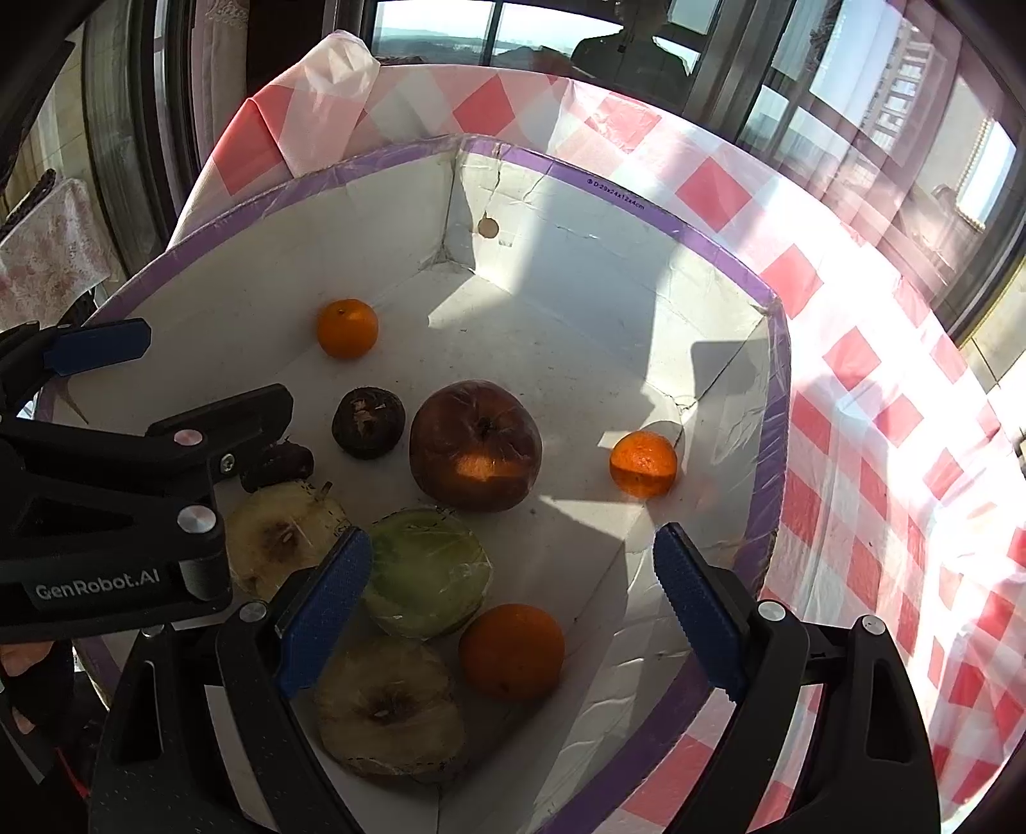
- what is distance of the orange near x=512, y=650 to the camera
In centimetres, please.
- about 14.2 cm
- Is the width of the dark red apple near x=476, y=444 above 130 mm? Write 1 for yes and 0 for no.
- 0
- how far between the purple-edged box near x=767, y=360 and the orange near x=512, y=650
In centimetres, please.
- about 18.0 cm
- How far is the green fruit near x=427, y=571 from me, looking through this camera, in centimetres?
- about 14.5 cm
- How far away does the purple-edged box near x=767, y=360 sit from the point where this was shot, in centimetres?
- about 16.8 cm
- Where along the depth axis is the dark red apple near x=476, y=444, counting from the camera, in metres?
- about 0.170 m
